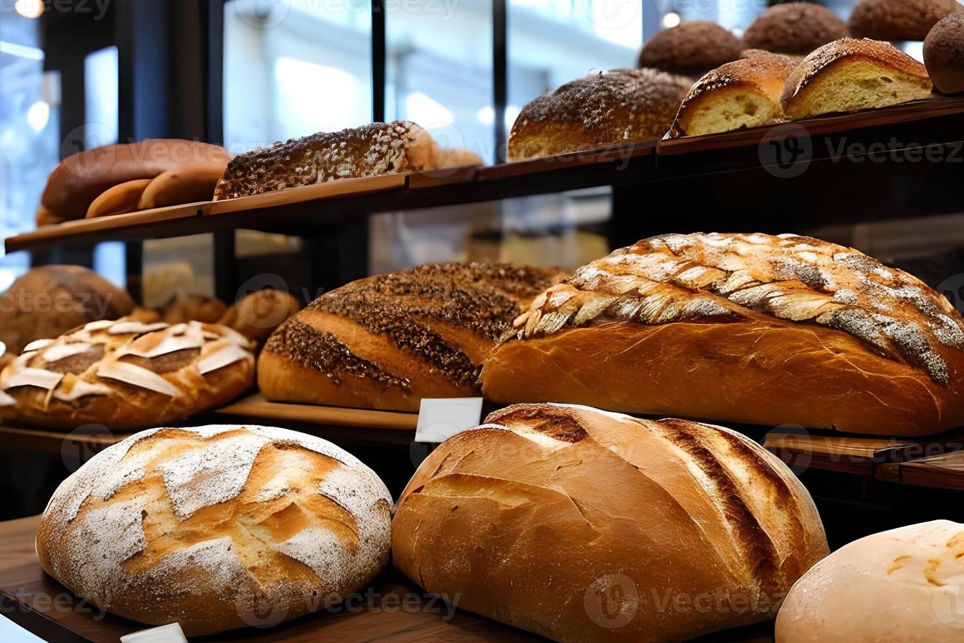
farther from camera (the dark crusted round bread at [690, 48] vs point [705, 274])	the dark crusted round bread at [690, 48]
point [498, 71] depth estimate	1.72 metres
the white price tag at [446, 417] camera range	1.21 metres
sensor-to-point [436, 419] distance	1.21 metres
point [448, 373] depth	1.32 metres
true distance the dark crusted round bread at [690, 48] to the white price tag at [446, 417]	0.48 metres
